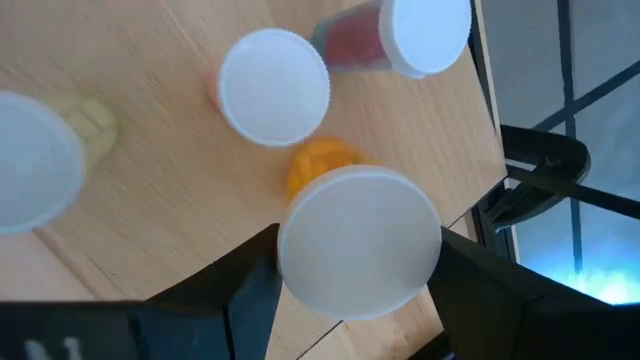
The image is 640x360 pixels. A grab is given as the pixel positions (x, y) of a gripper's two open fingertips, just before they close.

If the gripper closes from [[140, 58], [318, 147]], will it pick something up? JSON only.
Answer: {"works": true}

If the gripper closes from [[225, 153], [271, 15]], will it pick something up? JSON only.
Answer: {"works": true}

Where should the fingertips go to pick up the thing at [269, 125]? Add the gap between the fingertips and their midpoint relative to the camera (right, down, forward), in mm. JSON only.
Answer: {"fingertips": [[251, 162], [253, 3]], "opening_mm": 47, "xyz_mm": [-22, -29, 100]}

